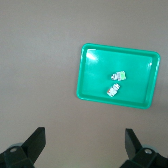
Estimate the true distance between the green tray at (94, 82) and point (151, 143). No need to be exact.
16 inches.
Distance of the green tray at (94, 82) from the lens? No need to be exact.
25 inches.
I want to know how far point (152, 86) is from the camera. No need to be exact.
22 inches.
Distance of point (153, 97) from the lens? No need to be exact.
24 inches.
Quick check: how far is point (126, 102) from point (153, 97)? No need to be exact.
5 inches.
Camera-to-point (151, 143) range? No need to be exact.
25 inches.
